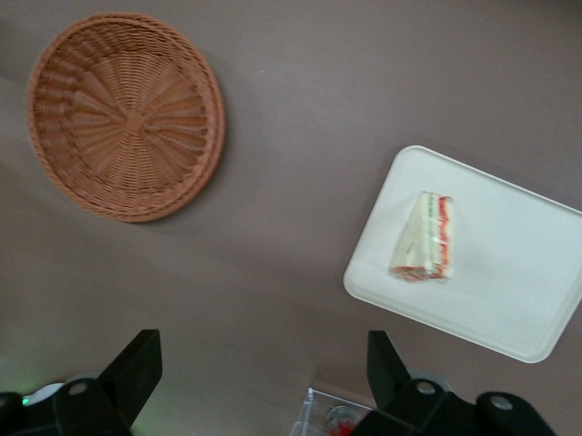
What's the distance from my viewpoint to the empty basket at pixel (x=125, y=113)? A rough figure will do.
~54 cm.
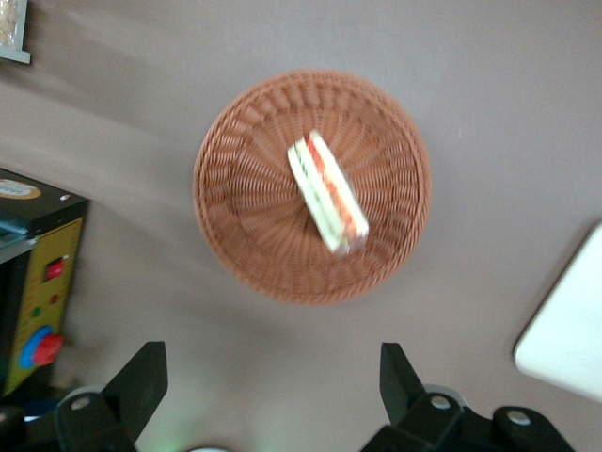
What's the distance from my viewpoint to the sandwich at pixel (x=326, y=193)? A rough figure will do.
~41 cm.
